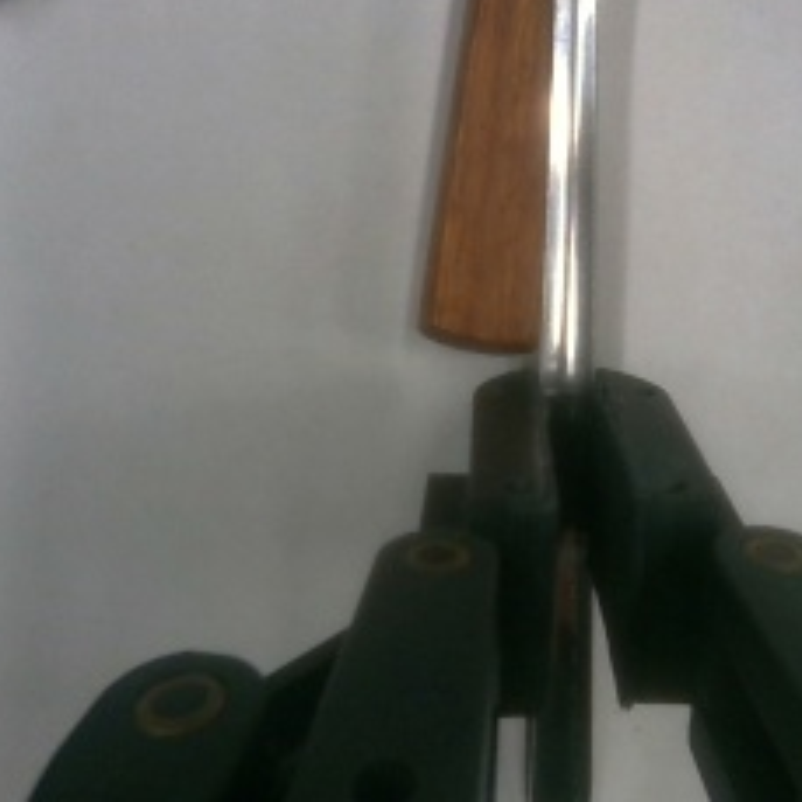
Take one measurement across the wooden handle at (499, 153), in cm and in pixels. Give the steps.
Physical span ≈ 1.2 cm
Edges: (450, 148), (543, 159)
Apparent span = √((543 - 450)² + (159 - 148)²) = 94 px
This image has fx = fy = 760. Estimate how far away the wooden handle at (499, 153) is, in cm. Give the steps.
Depth = focal length × physical span / apparent span = 760 × 1.2 / 94 = 9.7 cm
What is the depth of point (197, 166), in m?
0.104
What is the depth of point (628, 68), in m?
0.106
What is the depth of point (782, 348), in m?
0.113
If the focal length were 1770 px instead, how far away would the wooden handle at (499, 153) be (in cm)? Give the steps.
Depth = focal length × physical span / apparent span = 1770 × 1.2 / 94 = 22.6 cm
